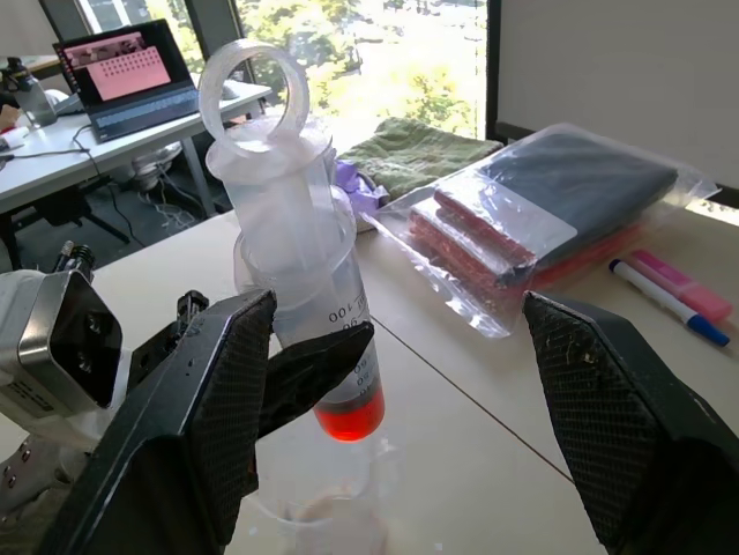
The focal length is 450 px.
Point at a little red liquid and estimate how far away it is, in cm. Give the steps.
Pixel: (352, 424)
Edges: (323, 429), (383, 403)
Size in pixels = sqrt((383 - 323)^2 + (429 - 403)^2) = 65 px
True size: about 3.0 cm
Depth = focal length * true size / size in pixels = 450 * 3.0 / 65 = 20.8 cm
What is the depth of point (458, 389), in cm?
37.1
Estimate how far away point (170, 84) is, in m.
1.37
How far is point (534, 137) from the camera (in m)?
0.55
